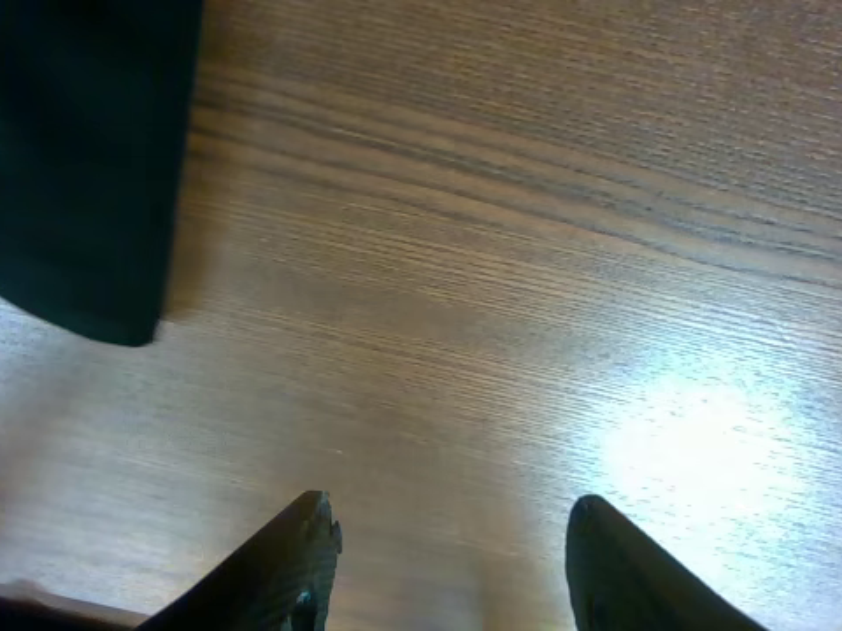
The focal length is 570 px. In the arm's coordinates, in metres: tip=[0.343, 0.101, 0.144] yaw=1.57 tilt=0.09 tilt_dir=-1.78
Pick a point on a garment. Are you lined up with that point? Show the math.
Garment: at (42, 86)
Where the gripper would land: (485, 250)
Gap right in the image ≈ -0.173 m
Gap up in the image ≈ 0.064 m
Image right, in the arm's axes = (cos(yaw), sin(yaw)) = (cos(1.57), sin(1.57)) = (0.001, 1.000)
Image up, in the arm's axes = (-sin(yaw), cos(yaw)) = (-1.000, 0.001)
Move = gap right * image right + gap up * image up = -0.173 * (0.001, 1.000) + 0.064 * (-1.000, 0.001) = (-0.064, -0.173) m
Goal = tip + move = (0.343, 0.101) + (-0.064, -0.173) = (0.279, -0.072) m
Distance to move = sqrt((-0.064)^2 + (-0.173)^2) = 0.184 m
Lined up (within 0.02 m)? 0.184 >= 0.02, so no
